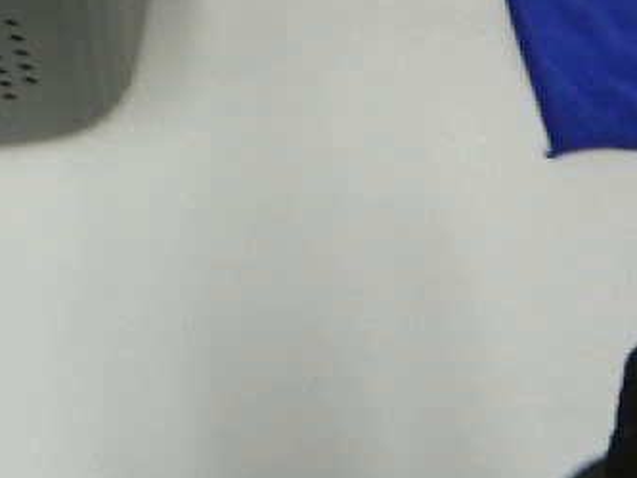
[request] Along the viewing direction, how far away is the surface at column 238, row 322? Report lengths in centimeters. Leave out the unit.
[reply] 39.2
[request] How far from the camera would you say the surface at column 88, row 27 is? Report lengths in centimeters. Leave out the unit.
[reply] 35.2
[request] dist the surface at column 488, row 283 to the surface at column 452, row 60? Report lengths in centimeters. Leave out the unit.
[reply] 11.3
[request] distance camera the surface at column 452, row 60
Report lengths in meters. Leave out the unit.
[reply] 0.453
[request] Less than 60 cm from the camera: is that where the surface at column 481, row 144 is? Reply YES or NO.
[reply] YES
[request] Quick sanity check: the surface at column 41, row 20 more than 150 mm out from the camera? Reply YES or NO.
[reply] YES
